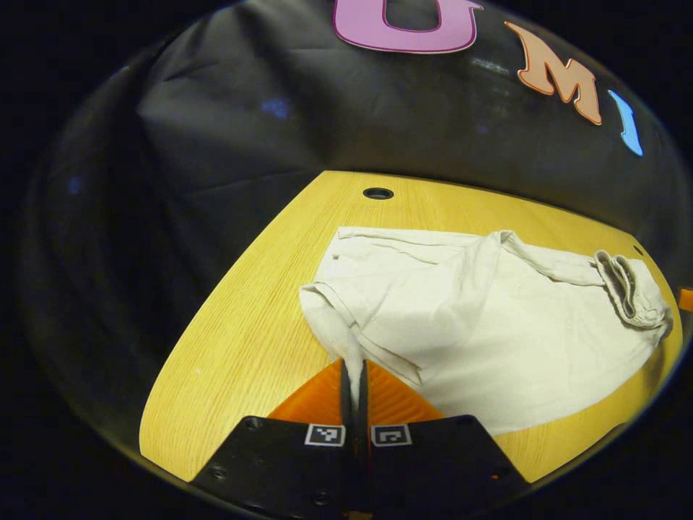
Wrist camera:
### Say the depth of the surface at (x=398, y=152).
42.3 centimeters.

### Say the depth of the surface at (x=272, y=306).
18.8 centimeters.

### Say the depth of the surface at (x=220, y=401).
11.1 centimeters.

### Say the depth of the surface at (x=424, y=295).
18.5 centimeters.

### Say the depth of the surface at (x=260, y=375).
13.3 centimeters.

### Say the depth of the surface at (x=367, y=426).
7.0 centimeters.

